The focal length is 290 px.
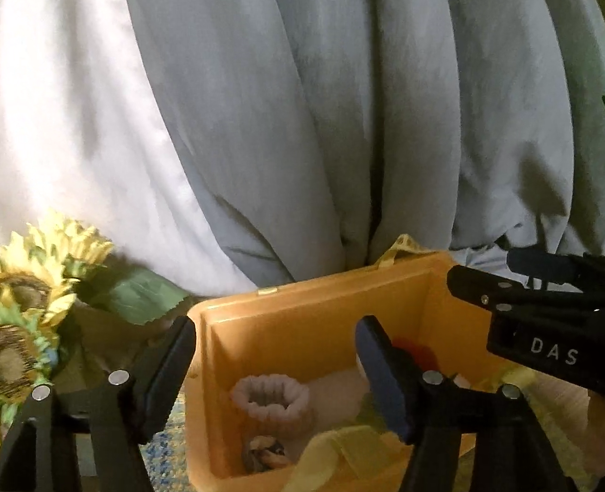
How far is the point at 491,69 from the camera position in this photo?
0.255m

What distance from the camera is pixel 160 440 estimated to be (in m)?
0.243

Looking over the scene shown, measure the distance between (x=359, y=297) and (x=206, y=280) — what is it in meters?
0.186

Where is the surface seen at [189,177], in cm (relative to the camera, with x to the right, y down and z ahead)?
(-13.4, -8.2, 32.3)

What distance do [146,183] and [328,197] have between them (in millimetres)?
198

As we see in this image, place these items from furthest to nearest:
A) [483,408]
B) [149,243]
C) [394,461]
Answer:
1. [149,243]
2. [394,461]
3. [483,408]

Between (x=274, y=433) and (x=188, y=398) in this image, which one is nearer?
(x=188, y=398)

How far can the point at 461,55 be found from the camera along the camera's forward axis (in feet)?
0.917

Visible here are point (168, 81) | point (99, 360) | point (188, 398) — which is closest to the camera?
point (188, 398)

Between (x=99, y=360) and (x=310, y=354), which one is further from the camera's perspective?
(x=310, y=354)

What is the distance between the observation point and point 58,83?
6.62 inches

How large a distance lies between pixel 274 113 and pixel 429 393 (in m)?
0.229

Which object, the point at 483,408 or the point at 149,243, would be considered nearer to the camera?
the point at 483,408

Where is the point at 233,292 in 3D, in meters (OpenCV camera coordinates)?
(-0.091, 0.062, 0.378)

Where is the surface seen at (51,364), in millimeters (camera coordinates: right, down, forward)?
(-180, 88, 139)

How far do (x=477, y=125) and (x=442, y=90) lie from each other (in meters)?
0.108

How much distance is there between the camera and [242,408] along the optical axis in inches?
9.35

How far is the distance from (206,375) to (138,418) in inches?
5.46

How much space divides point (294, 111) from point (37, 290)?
25.6 cm

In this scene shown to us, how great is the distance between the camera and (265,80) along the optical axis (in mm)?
215

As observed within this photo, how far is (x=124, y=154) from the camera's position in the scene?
25.3cm

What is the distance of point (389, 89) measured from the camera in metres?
0.259

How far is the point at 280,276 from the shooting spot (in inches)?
14.73
